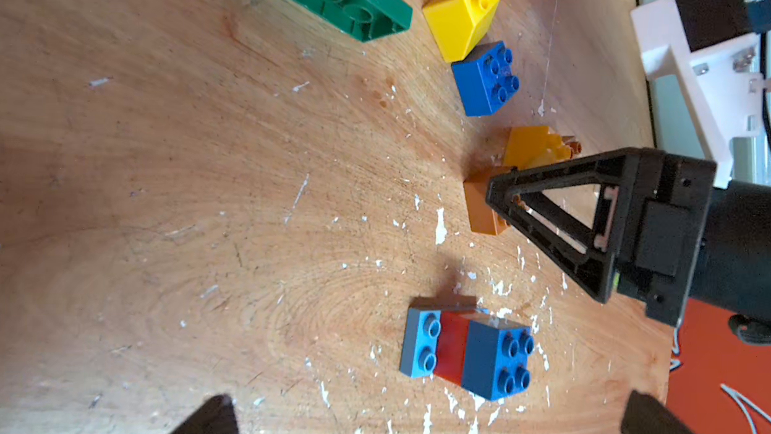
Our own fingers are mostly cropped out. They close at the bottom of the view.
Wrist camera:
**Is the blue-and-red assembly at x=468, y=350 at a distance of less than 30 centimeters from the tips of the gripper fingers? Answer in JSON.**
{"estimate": true}

